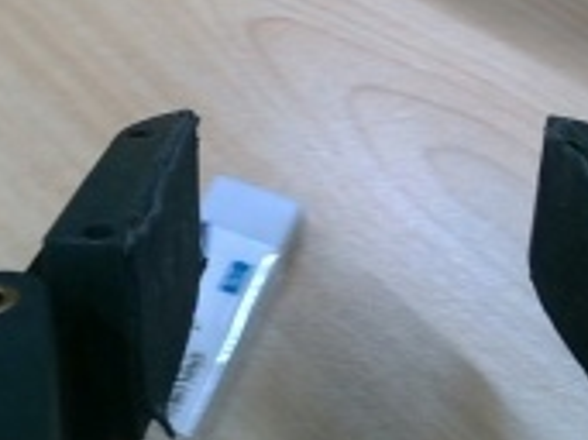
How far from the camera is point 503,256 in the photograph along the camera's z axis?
0.13 m

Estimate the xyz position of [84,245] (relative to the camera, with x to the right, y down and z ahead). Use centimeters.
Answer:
(-1.9, 0.2, 7.0)

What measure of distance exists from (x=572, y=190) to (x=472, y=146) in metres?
0.06

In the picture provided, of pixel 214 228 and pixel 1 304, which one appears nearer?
pixel 1 304

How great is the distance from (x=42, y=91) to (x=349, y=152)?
0.07 m

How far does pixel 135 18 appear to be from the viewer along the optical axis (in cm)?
16.8

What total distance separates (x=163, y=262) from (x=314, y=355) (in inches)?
2.07

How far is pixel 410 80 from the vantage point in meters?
0.15

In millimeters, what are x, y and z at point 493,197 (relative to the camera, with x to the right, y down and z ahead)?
(38, -4, 140)

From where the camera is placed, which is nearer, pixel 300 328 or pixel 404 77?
pixel 300 328

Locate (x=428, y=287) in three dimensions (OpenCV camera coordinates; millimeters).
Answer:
(23, 11, 132)

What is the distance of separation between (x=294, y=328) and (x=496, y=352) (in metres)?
0.03

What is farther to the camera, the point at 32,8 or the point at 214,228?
the point at 32,8

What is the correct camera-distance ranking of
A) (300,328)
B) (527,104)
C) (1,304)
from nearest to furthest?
(1,304) → (300,328) → (527,104)

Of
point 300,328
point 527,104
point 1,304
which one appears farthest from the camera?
point 527,104

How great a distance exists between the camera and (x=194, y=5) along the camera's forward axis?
0.17 meters

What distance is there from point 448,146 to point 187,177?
7.0 cm

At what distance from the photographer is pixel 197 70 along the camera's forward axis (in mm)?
159

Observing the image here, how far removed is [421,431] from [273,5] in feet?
0.32

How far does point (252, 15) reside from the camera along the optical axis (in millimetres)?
167

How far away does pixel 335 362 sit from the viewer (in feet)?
0.41

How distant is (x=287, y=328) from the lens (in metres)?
0.13

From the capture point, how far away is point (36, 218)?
0.14 m
